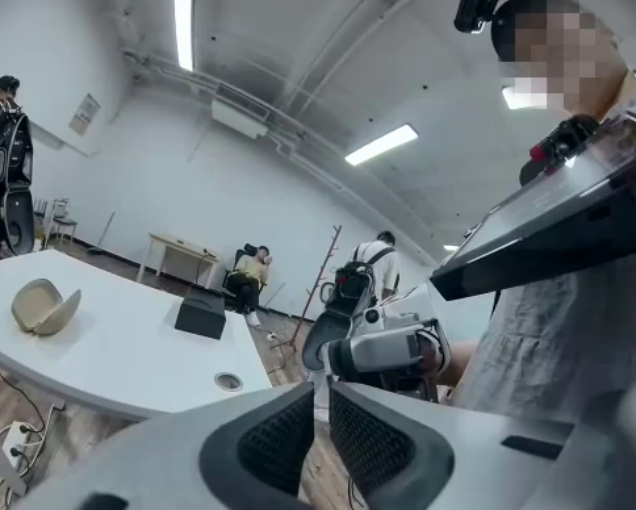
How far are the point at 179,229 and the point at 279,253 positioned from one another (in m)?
1.816

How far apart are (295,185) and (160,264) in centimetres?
276.9

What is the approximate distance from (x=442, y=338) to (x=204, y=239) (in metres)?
3.669

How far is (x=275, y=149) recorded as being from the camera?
3.562 metres

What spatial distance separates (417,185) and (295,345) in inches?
151.02

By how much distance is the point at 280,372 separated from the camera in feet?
5.805

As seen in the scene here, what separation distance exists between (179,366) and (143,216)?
364.5 cm

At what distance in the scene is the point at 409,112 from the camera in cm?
243.3

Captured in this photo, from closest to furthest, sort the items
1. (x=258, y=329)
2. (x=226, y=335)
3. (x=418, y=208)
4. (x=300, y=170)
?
1. (x=226, y=335)
2. (x=258, y=329)
3. (x=300, y=170)
4. (x=418, y=208)

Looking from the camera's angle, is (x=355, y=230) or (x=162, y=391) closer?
(x=162, y=391)

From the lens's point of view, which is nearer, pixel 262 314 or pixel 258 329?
pixel 258 329

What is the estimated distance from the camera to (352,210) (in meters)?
4.338

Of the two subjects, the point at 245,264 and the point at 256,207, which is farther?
the point at 256,207

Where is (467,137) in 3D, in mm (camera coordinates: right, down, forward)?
(2085, -1748, 2289)

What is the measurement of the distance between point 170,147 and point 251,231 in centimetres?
209.3

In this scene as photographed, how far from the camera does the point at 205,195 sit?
313.7cm

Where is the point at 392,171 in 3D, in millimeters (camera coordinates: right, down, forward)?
(1478, -1713, 3813)

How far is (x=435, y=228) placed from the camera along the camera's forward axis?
4813 mm

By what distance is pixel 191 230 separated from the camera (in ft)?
10.086

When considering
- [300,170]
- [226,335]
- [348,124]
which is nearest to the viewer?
[226,335]

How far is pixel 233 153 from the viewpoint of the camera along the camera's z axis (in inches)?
128.89

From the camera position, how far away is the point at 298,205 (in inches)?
150.83

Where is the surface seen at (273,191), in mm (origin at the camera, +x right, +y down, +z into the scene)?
(-806, -1191, 3619)
